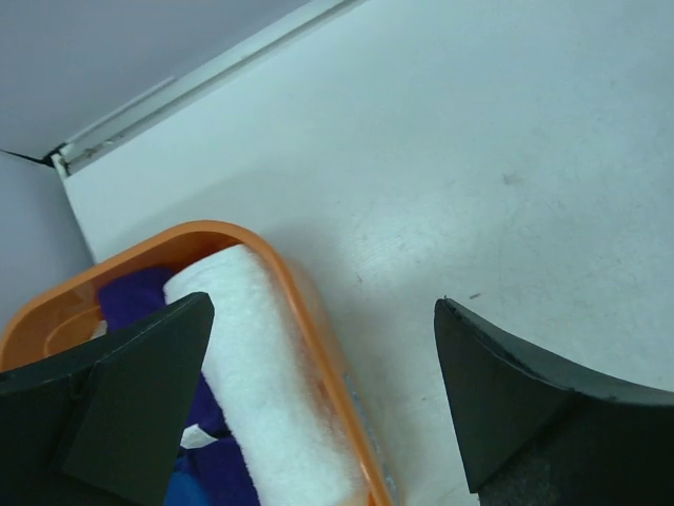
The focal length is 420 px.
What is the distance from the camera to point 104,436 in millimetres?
83

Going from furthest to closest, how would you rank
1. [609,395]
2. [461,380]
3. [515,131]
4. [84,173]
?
[84,173]
[515,131]
[461,380]
[609,395]

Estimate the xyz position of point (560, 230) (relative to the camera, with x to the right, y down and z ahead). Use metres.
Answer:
(0.236, -0.029, 0.430)

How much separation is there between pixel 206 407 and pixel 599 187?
438 millimetres

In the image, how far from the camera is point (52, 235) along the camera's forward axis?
19.60 inches

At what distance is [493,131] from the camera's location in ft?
1.459

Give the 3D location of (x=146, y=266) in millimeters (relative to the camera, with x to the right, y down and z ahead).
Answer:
(-162, 7, 356)

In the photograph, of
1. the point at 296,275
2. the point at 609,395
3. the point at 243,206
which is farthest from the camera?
the point at 243,206

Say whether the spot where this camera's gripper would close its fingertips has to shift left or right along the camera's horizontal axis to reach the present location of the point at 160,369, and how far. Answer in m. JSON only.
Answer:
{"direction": "left", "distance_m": 0.041}

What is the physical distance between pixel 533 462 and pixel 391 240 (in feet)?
1.279

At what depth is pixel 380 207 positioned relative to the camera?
463 millimetres

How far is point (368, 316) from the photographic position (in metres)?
0.461

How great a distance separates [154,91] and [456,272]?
1.390 feet

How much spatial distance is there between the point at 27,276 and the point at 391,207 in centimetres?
40.1

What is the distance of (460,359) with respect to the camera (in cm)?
11.7

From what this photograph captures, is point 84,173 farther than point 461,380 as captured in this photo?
Yes

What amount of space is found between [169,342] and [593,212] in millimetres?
447

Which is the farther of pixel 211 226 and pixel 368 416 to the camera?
pixel 368 416

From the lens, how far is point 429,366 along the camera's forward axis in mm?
448

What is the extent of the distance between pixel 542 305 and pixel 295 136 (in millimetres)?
329

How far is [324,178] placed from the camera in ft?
1.556

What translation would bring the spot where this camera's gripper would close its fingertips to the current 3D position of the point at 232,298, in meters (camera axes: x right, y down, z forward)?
(-0.072, 0.013, 0.160)

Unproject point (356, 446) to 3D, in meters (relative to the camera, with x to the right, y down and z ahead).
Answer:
(0.015, 0.135, 0.295)

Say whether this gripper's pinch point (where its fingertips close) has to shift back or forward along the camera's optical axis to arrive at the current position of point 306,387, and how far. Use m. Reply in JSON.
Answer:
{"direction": "forward", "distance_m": 0.165}

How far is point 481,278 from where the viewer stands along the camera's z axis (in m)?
0.442

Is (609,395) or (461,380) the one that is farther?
(461,380)

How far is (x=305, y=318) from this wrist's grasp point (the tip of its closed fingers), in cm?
16.1
